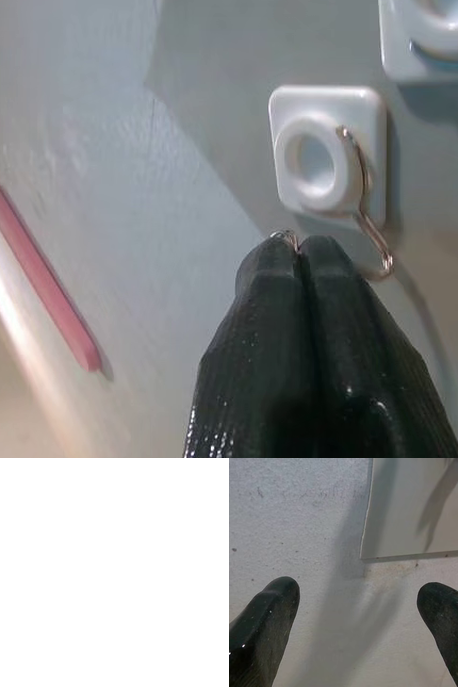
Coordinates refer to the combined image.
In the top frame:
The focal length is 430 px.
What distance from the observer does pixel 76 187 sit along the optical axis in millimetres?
333

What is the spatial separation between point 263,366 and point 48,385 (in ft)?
3.087

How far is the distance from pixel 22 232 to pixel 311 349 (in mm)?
531

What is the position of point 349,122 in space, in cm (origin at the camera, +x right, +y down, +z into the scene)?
(3.2, -2.8, 11.1)

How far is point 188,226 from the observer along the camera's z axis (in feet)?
0.720

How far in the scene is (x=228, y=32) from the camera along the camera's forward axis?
0.460 ft

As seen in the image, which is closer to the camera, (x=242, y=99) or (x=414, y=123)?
(x=414, y=123)

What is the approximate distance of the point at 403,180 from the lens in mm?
107

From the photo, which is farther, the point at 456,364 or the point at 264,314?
the point at 456,364

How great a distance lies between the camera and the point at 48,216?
16.80 inches

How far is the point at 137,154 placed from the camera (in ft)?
0.772

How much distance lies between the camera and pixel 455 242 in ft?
0.327

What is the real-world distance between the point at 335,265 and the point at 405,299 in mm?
49

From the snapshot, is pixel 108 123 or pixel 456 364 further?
pixel 108 123

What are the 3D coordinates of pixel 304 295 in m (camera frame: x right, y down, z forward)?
(0.013, 0.012, 0.074)

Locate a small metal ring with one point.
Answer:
[288,235]

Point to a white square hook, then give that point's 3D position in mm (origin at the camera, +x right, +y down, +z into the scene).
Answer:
(330, 156), at (28, -20, 118)

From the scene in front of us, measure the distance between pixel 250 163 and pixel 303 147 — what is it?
0.108 feet

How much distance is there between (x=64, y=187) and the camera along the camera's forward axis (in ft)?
1.168
